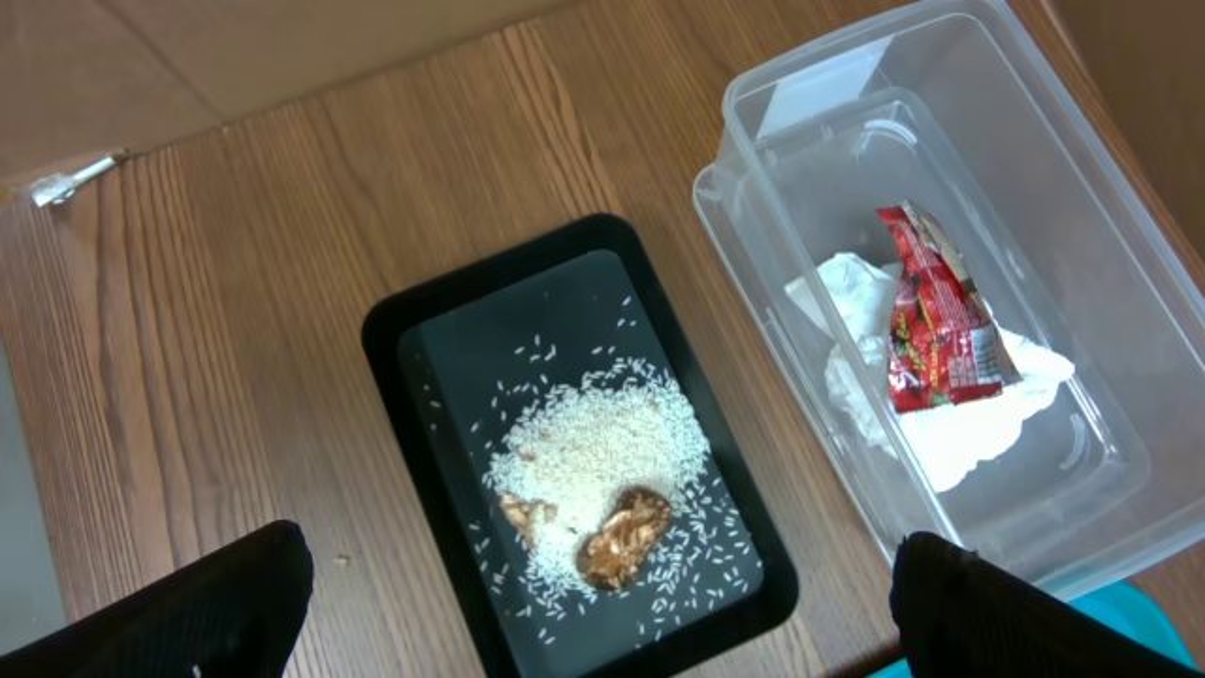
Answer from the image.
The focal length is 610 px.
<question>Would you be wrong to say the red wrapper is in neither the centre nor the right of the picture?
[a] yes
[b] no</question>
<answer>[a] yes</answer>
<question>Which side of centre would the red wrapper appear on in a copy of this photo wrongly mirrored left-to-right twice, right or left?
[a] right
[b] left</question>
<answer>[a] right</answer>
